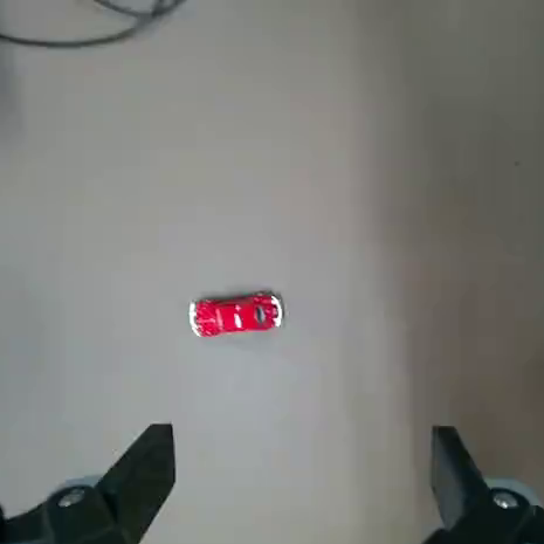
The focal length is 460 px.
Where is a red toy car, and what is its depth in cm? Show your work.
Pixel: (255, 312)
Endpoints: (189, 319), (282, 309)
Size in the image = √((282 − 189)² + (319 − 309)²) = 94 px
Actual size ≈ 12.0 cm
Depth = focal length × actual size ÷ size in the image = 460 × 12.0 ÷ 94 = 58.7 cm
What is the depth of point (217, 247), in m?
0.589
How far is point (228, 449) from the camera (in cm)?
62.5
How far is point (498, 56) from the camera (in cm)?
55.7
